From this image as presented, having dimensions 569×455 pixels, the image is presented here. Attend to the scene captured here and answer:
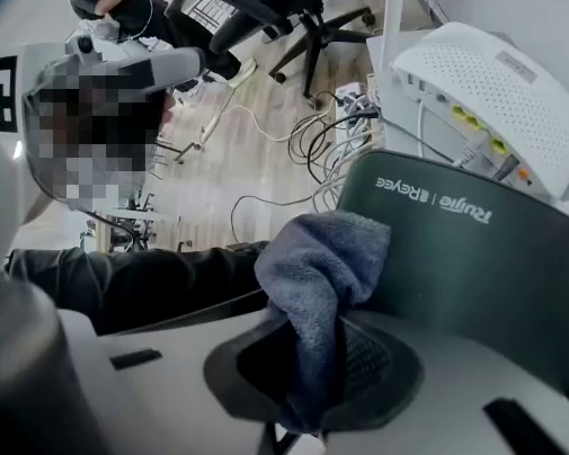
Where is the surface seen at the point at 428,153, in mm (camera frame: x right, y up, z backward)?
(119, 63, -104)

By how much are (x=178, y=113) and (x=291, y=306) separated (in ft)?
9.12

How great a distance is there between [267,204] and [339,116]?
0.51m

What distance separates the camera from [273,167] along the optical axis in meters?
0.81

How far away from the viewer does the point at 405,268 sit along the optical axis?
3.10 inches

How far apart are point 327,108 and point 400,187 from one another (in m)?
0.73

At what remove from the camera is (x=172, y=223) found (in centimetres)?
163.4

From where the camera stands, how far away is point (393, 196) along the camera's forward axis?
0.279 ft

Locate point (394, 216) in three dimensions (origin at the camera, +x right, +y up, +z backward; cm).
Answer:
(6.3, 0.6, -8.4)

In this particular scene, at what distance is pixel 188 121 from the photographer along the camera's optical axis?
1.69 metres

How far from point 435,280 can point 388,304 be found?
0.101 feet

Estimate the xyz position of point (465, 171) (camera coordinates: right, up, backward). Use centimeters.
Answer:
(10.0, 3.1, -6.0)

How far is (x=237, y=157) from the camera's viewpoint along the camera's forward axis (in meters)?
1.02

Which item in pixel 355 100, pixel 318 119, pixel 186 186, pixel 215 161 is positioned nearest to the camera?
pixel 355 100

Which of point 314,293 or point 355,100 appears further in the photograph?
point 355,100

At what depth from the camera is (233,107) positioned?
1154 millimetres

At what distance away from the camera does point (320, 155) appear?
0.64m

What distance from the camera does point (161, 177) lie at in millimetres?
2166

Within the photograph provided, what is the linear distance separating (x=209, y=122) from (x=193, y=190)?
643 mm

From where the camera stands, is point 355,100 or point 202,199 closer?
point 355,100

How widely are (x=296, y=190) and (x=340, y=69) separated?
630mm

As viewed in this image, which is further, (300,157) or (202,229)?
(202,229)

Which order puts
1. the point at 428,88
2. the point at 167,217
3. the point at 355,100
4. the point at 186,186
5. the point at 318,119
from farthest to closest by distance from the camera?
1. the point at 167,217
2. the point at 186,186
3. the point at 318,119
4. the point at 355,100
5. the point at 428,88
